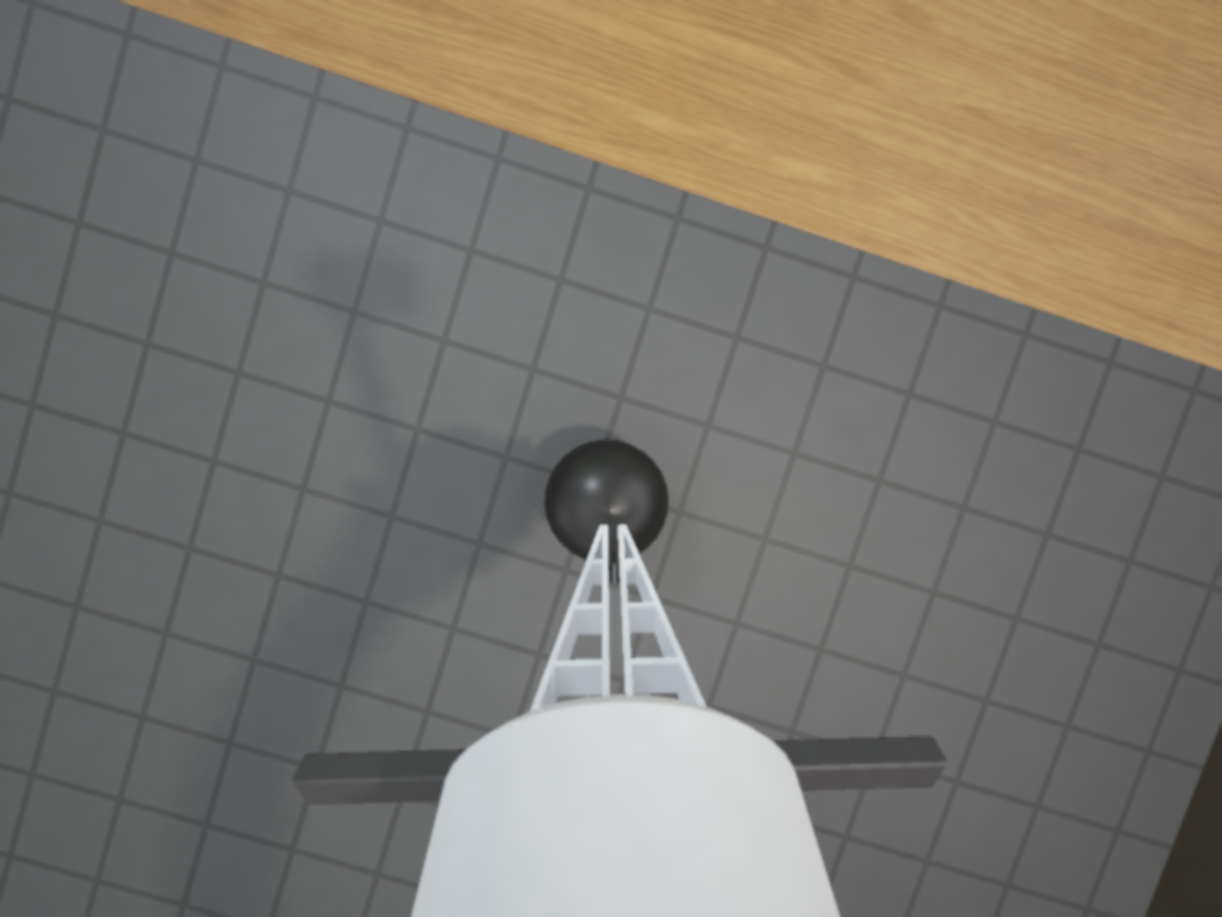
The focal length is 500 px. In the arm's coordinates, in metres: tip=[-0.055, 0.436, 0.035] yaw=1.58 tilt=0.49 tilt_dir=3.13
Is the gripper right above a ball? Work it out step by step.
Ball: at (606, 496)
Going straight down, the gripper lands at: (610, 505)
Gap right in the image ≈ -0.002 m
Gap up in the image ≈ 0.005 m
Image right, in the arm's axes = (cos(yaw), sin(yaw)) = (cos(1.58), sin(1.58)) = (-0.009, 1.000)
Image up, in the arm's axes = (-sin(yaw), cos(yaw)) = (-1.000, -0.009)
Move = gap right * image right + gap up * image up = -0.002 * (-0.009, 1.000) + 0.005 * (-1.000, -0.009) = (-0.005, -0.002) m
Goal = tip + move = (-0.055, 0.436) + (-0.005, -0.002) = (-0.060, 0.434) m
Length of the move = sqrt((-0.005)^2 + (-0.002)^2) = 0.005 m
Lined up (within 0.02 m)? 0.005 < 0.02, so yes
